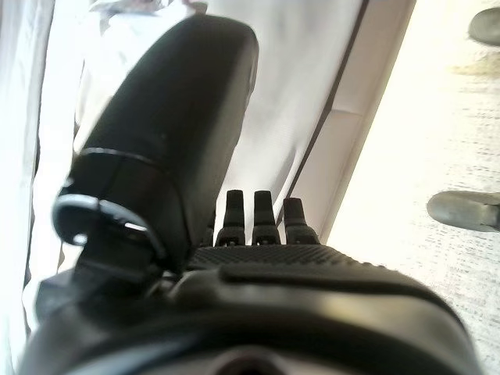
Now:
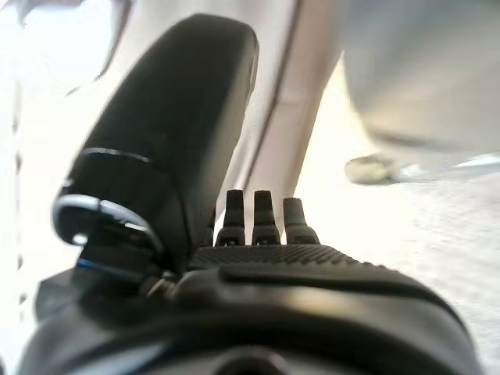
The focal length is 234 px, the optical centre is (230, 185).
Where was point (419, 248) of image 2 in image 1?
[466, 279]
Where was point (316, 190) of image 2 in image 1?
[352, 210]
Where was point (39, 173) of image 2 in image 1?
hidden
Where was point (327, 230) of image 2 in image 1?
[363, 254]
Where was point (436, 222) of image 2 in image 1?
[485, 251]
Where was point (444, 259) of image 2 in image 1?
[494, 293]
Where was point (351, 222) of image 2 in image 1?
[389, 246]
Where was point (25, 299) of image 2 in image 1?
hidden
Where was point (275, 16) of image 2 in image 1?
[319, 38]
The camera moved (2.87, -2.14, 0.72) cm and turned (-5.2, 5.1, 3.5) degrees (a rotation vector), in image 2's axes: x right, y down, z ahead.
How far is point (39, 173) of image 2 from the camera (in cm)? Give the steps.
Match in image 1: hidden, so can't triangulate
Depth ≈ 50.0 cm
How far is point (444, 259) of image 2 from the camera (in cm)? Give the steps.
Match in image 1: (494, 293)
Lens distortion: too large to triangulate
Depth ≈ 51.2 cm
